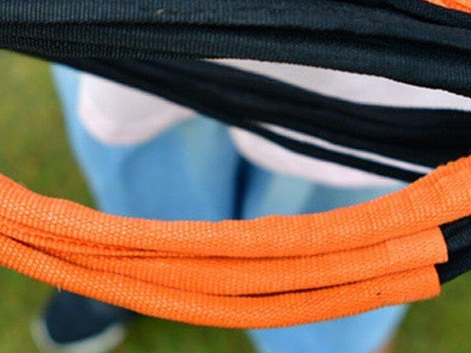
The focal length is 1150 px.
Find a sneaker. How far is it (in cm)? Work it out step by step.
Position in the image: (78, 329)
Opposite edges: (30, 333), (134, 315)
Size in the image = √((134 - 30)² + (333 - 315)²) = 106 px
Real size ≈ 15.0 cm
Depth = focal length × real size / size in the image = 1150 × 15.0 / 106 = 162.7 cm
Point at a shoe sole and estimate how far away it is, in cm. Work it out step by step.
Position in the image: (79, 346)
Opposite edges: (35, 345), (123, 340)
Size in the image = √((123 - 35)² + (345 - 340)²) = 88 px
Real size ≈ 12.7 cm
Depth = focal length × real size / size in the image = 1150 × 12.7 / 88 = 166.0 cm
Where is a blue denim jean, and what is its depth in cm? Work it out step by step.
Position in the image: (227, 193)
Opposite edges: (52, 68), (377, 348)
Size in the image = √((377 - 52)² + (348 - 68)²) = 429 px
Real size ≈ 50.0 cm
Depth = focal length × real size / size in the image = 1150 × 50.0 / 429 = 134.0 cm
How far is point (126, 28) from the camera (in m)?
0.936
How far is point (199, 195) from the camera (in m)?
1.362
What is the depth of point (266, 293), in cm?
96.6
